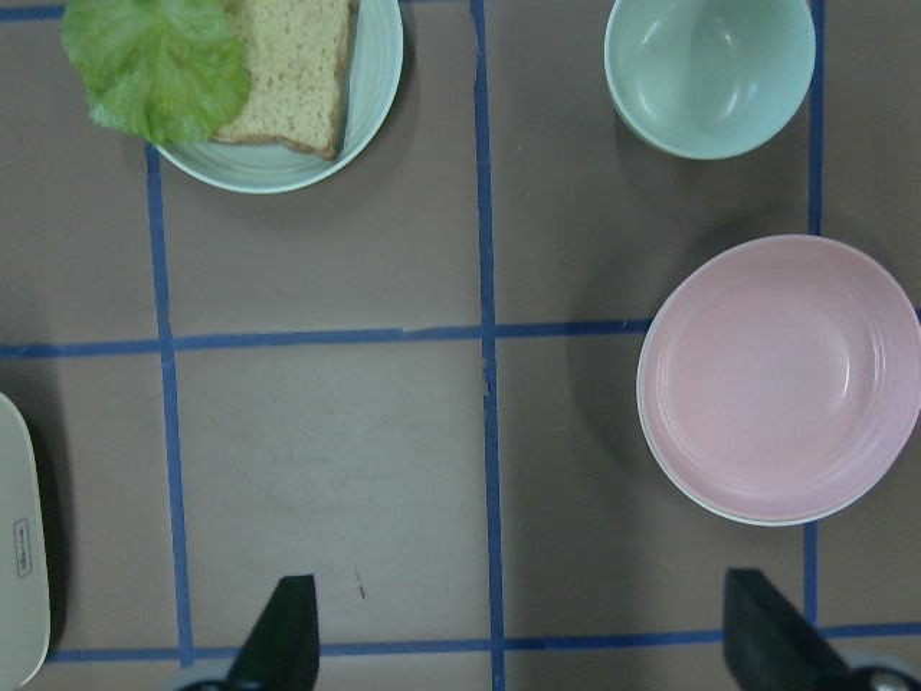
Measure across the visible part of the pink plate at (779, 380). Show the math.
Real span ≈ 20.6 cm
Edges: (779, 236), (779, 524)
Span in the image = 524 - 236 = 288 px
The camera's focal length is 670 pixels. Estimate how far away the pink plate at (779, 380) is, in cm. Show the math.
Depth = focal length × real span / span in the image = 670 × 20.6 / 288 = 47.9 cm
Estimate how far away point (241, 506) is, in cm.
51.1
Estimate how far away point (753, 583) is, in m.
0.14
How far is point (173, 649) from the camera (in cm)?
52.1
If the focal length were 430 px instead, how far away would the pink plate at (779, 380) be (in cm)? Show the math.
Depth = focal length × real span / span in the image = 430 × 20.6 / 288 = 30.8 cm
